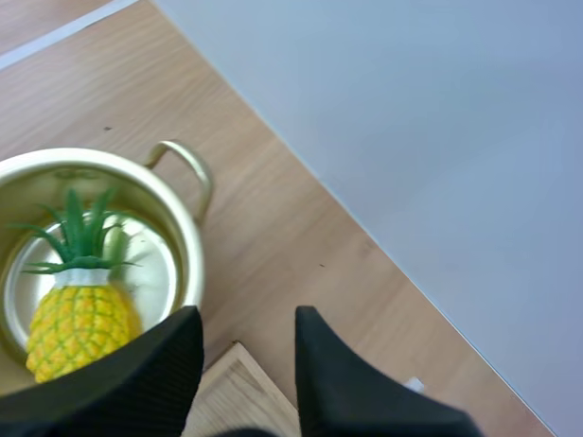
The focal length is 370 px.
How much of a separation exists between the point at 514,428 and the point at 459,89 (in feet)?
0.98

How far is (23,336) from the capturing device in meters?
0.26

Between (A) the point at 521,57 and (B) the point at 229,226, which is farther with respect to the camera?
(B) the point at 229,226

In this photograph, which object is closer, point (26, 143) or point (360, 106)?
point (360, 106)

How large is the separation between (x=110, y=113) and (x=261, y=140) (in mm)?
138

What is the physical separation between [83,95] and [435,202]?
0.31 metres

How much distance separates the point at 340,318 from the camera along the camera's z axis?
0.31m

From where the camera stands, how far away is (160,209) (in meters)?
0.25

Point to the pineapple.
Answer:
[79, 330]

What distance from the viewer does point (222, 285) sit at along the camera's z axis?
30.2 centimetres

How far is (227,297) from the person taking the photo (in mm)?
300

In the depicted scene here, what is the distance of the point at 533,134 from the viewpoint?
0.524 feet

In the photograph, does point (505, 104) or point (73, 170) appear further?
point (73, 170)

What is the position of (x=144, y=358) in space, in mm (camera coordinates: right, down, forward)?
(-31, 30, 77)

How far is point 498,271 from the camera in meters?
0.23

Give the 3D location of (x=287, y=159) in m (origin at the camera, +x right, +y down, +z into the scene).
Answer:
(-0.004, -0.056, 0.346)

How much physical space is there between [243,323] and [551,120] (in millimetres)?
242

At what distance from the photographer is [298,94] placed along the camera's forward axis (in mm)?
279
